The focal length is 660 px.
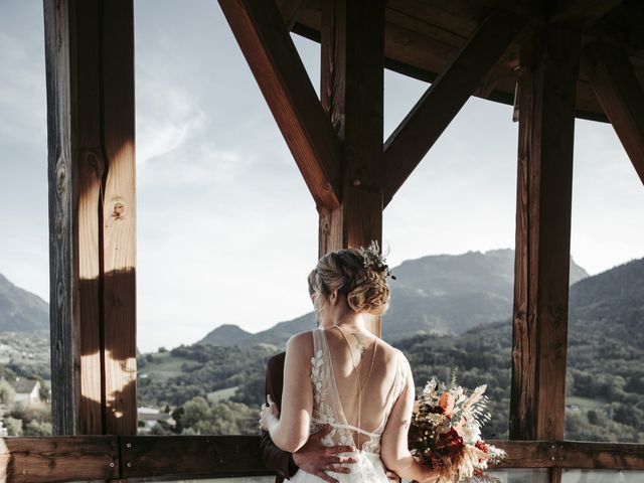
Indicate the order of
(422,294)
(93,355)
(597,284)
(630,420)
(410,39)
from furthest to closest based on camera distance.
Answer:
(422,294), (597,284), (630,420), (410,39), (93,355)

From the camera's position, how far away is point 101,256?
2.14m

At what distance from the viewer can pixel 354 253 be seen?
7.05 ft

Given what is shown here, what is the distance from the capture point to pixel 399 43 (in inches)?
141

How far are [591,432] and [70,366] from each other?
14181mm

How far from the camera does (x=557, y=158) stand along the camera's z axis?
324 centimetres

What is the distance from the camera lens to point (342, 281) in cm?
212

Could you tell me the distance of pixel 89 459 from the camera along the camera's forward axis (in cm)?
207

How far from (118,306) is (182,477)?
653 mm

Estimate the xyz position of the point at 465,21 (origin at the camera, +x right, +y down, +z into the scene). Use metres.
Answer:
(0.74, -1.13, 3.38)

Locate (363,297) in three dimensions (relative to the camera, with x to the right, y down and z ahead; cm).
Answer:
(13, 18, 211)

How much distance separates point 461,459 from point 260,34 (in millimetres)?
1684

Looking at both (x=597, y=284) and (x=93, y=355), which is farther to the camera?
(x=597, y=284)

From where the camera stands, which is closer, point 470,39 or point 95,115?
point 95,115

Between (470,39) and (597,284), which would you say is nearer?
(470,39)

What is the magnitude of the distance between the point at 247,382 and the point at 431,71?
48.4 feet

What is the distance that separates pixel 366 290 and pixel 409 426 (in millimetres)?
514

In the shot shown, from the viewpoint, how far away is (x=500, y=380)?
17203mm

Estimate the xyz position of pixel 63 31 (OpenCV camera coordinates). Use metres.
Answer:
(-0.85, -0.69, 2.18)

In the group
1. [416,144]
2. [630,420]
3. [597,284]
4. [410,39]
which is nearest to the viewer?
[416,144]

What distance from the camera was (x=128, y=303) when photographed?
2.17 m

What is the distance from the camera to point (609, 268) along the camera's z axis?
1953 centimetres

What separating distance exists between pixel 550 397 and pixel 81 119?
7.90 feet
